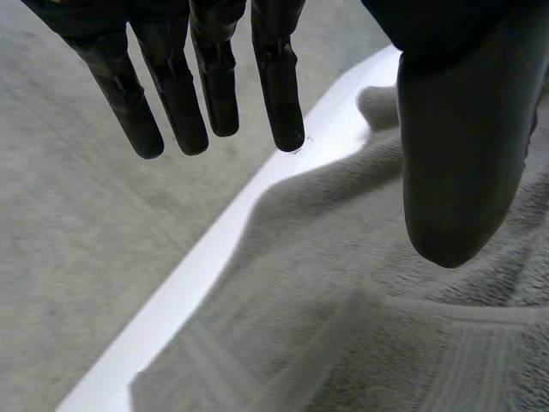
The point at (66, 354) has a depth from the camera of 503 millimeters.
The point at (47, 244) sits 506 millimeters from the camera.
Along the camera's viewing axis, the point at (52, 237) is 511 millimeters out.
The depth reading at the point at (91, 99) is 564 millimeters.
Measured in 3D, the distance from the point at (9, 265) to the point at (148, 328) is 216 millimeters.
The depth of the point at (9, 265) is 477 millimeters.
